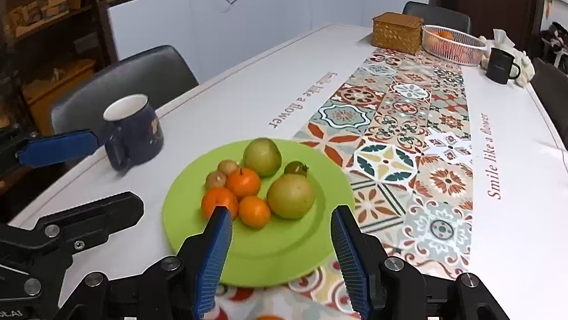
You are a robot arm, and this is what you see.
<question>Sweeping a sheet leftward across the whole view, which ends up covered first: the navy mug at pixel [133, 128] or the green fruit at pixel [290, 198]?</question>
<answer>The green fruit.</answer>
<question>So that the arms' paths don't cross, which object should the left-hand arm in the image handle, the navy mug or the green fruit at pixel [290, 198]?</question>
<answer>The navy mug.</answer>
